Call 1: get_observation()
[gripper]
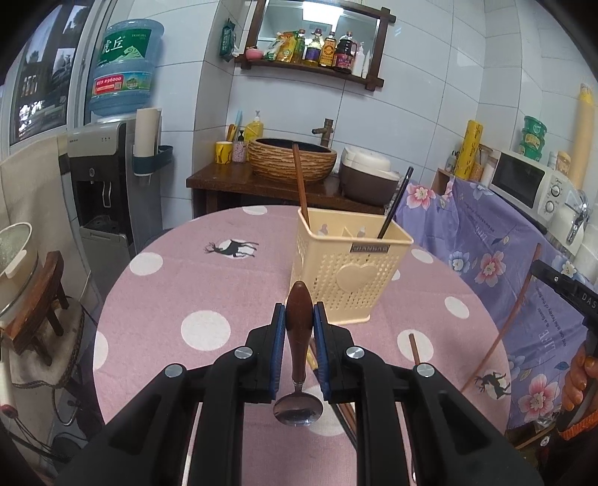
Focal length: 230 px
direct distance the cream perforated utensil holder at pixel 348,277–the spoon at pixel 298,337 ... 16.9 centimeters
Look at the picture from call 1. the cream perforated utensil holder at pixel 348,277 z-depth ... 27.6 centimeters
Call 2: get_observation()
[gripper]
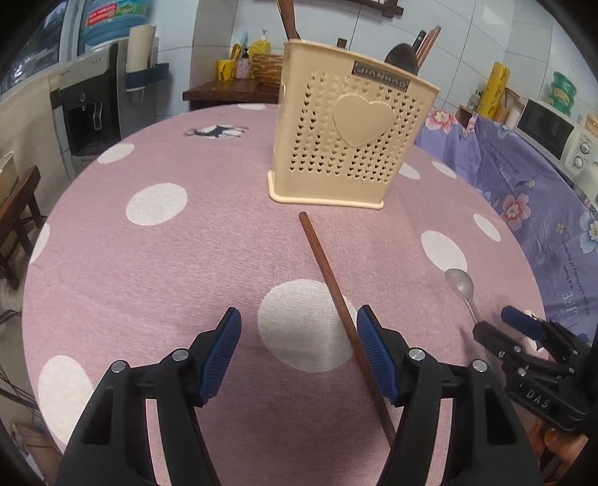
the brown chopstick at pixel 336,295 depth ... 16.1 centimeters
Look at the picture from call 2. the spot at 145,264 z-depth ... 15.1 centimeters
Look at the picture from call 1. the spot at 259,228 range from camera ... 54.3 centimeters
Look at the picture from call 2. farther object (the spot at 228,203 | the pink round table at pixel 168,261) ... the spot at 228,203
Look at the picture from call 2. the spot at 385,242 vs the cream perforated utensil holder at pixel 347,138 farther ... the spot at 385,242
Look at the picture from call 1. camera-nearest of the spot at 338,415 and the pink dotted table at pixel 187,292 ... the spot at 338,415
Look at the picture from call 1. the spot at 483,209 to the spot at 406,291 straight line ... 78.6 centimeters
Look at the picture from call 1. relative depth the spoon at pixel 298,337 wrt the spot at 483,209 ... -68.4 centimeters
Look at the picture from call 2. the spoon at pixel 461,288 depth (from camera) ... 19.6 centimeters
